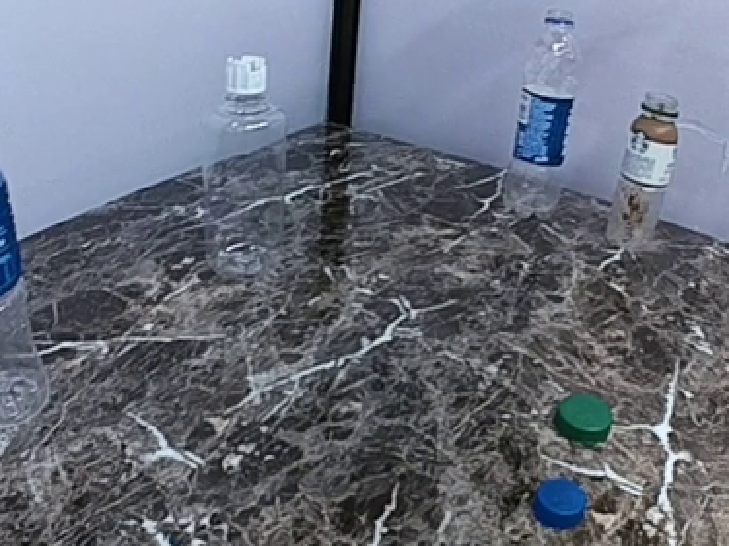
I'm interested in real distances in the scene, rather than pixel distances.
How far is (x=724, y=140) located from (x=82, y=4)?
779 mm

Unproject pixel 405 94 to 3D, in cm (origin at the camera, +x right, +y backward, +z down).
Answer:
(6.2, -100.5, -27.6)

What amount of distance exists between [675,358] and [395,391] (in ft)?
0.79

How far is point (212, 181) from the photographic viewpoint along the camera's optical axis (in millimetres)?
528

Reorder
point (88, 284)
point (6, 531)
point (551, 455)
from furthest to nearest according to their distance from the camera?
point (88, 284) > point (551, 455) > point (6, 531)

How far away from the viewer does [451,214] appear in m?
0.72

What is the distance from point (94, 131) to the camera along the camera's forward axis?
691mm

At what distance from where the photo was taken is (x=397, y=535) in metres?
0.34

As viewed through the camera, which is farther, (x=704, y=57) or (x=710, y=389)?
(x=704, y=57)

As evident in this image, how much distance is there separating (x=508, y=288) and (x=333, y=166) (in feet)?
1.07

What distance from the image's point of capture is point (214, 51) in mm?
809

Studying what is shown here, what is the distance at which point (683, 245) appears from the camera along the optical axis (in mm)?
709

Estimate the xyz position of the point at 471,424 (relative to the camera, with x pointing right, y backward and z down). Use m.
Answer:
(0.070, -0.425, 0.099)

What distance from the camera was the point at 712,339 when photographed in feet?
1.75

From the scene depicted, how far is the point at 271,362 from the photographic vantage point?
0.47m

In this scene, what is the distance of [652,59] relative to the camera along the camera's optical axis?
782mm

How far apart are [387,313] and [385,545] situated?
0.23 meters

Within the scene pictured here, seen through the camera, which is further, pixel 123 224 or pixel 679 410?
pixel 123 224

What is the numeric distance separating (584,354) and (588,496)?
0.16 meters

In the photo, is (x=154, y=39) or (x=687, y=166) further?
(x=687, y=166)

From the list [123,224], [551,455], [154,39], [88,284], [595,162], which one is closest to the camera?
[551,455]

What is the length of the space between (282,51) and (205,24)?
0.17 metres

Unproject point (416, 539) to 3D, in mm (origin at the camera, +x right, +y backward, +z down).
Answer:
(28, -338, 143)
